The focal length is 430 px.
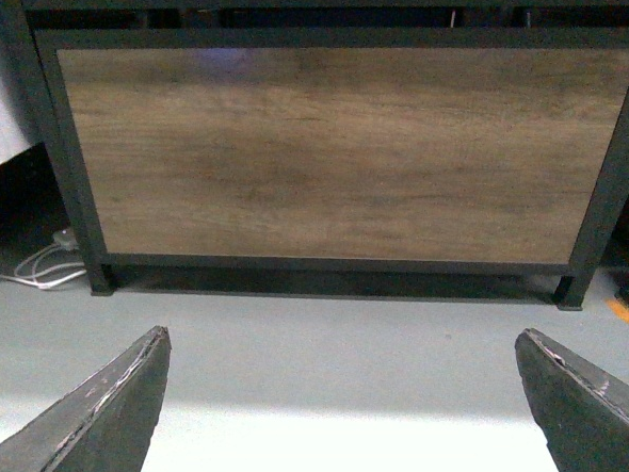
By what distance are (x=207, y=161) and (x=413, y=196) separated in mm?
371

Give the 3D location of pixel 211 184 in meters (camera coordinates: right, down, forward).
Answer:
(-0.187, -0.093, 0.771)

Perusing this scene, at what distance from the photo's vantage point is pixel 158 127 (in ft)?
2.36

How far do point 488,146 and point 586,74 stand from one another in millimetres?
171

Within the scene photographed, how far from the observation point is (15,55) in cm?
67.7

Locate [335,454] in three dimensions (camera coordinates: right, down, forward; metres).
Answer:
(0.031, 0.324, 0.617)

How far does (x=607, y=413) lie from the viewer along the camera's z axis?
0.241 feet

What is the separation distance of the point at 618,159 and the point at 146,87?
0.80 meters

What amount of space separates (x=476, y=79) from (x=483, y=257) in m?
0.34

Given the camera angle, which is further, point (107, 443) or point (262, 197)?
point (262, 197)

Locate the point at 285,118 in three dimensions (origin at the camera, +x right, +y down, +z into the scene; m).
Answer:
(-0.049, -0.194, 0.706)

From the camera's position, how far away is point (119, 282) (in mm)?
947

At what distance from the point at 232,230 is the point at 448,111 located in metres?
0.44

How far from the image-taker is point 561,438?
85 mm

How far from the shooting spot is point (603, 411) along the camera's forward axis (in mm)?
74

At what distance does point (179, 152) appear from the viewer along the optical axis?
742mm

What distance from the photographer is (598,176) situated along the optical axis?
2.440ft

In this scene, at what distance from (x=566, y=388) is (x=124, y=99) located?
2.494 feet

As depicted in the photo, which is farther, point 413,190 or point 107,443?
point 413,190

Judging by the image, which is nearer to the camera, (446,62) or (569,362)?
(569,362)

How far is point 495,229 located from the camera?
31.48 inches
